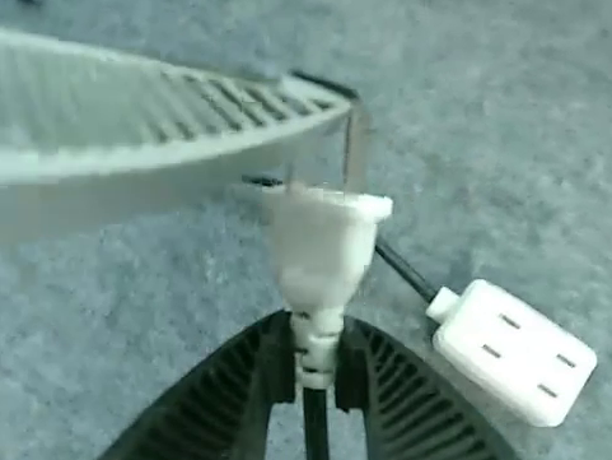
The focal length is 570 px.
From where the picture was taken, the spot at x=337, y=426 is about 20.6 cm away.
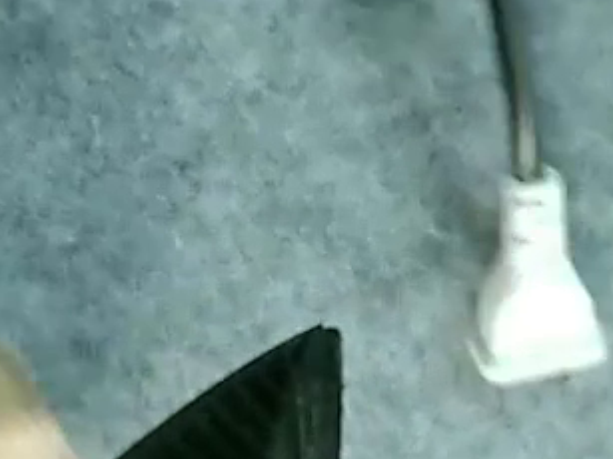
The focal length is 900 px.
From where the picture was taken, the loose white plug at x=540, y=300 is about 15.6 cm away.
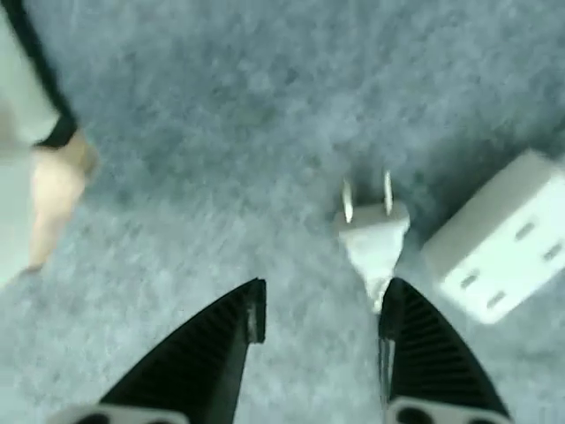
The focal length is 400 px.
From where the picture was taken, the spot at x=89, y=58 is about 12.2 cm away.
